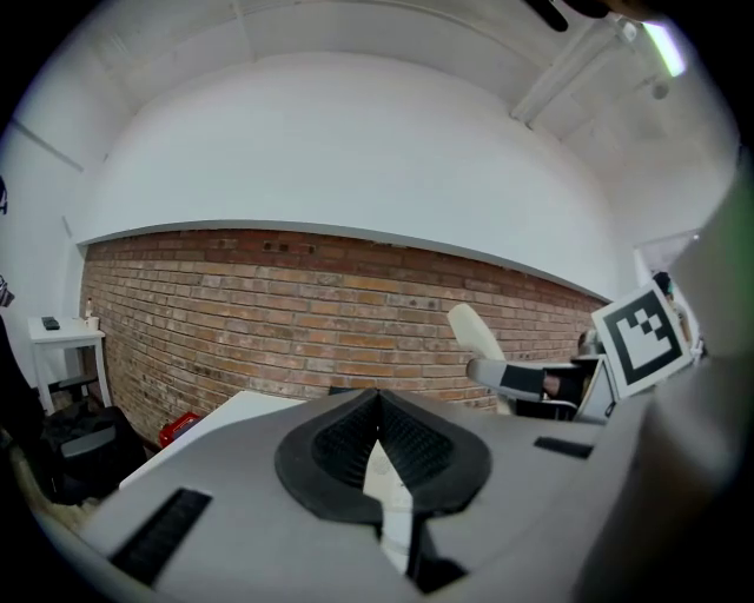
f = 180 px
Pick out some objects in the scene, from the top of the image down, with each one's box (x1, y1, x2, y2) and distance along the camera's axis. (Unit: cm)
white office chair: [448, 304, 578, 419], 12.8 cm
small white table: [119, 391, 305, 488], 52.3 cm

